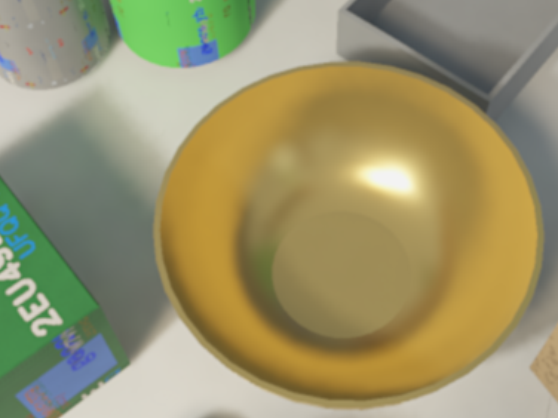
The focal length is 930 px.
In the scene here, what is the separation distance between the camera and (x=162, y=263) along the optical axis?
41.8cm

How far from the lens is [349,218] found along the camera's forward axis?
1.622 feet

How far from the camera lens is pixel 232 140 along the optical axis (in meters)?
0.473

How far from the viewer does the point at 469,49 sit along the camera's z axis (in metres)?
0.544

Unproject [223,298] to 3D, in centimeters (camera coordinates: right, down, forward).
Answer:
(-2.7, 4.4, 45.9)

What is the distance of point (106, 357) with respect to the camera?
1.433 feet

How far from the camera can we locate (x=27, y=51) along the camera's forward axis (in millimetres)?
506

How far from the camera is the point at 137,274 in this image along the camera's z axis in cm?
48.7

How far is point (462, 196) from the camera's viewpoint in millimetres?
474

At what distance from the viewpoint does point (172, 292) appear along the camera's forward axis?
16.19 inches
